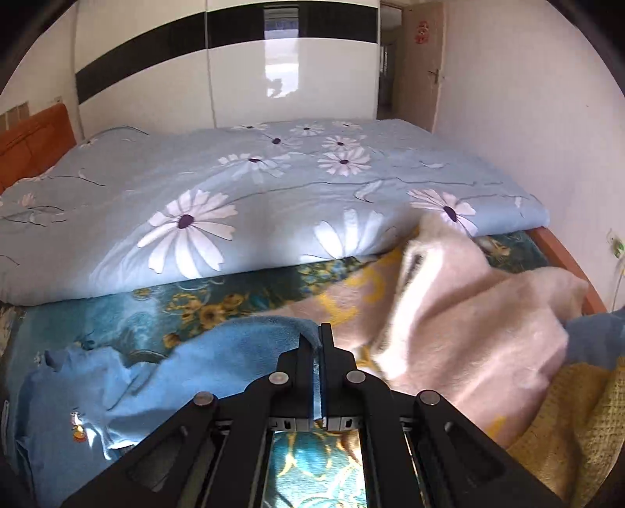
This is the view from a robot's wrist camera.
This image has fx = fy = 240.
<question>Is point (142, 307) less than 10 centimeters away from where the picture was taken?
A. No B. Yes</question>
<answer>A</answer>
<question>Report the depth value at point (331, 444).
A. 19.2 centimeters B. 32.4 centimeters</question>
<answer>A</answer>
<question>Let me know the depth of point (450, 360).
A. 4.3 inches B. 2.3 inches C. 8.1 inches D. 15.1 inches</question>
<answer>C</answer>
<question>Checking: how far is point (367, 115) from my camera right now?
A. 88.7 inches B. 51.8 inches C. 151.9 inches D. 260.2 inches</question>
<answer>B</answer>
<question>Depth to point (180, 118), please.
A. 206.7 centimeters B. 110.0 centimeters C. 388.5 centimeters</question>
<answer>B</answer>
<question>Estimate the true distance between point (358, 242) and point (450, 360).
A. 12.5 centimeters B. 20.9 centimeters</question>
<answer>B</answer>
